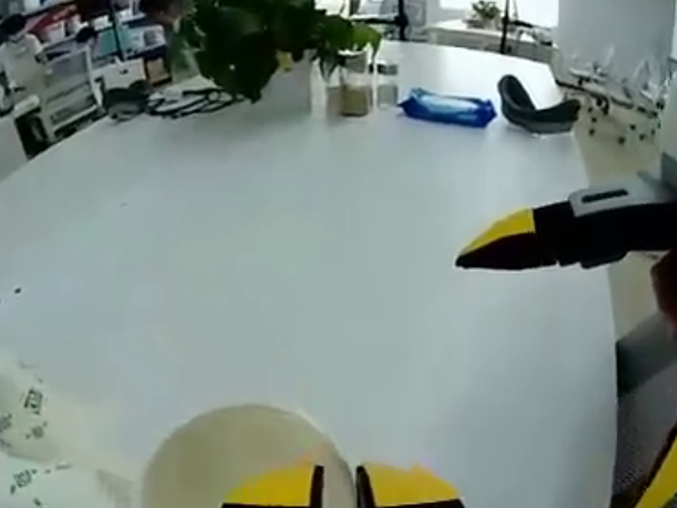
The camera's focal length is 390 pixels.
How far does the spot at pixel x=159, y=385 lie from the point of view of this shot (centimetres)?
25.1 cm, roughly.
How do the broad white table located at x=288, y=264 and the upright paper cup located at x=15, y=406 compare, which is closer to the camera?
The upright paper cup is closer.
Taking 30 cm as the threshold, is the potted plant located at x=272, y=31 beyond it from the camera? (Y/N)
Y.
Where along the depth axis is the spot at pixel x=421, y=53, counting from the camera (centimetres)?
Roughly 133.1 cm.
